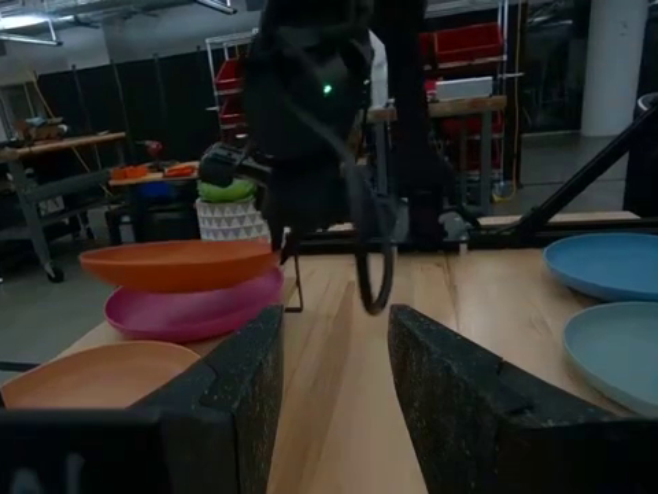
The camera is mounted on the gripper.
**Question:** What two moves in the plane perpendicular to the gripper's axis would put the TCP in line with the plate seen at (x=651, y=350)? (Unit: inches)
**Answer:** right by 12.3in, down by 6.7in

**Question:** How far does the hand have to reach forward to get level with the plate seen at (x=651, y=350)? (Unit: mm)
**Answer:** approx. 255mm

